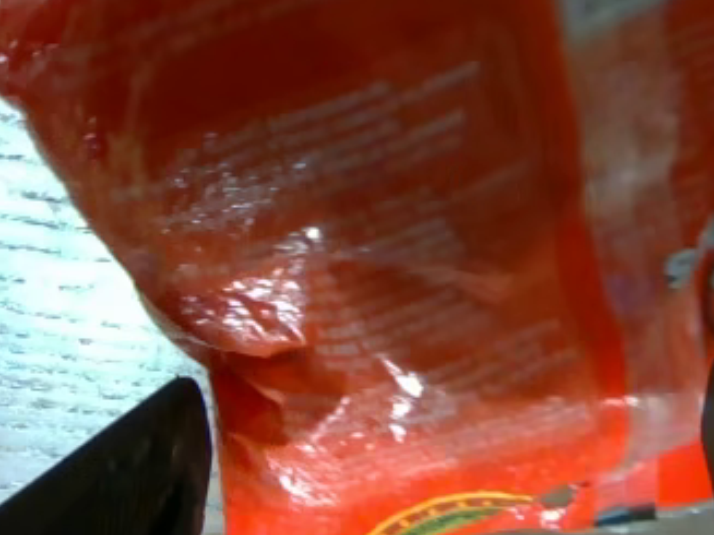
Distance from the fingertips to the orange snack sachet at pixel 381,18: 55 mm.
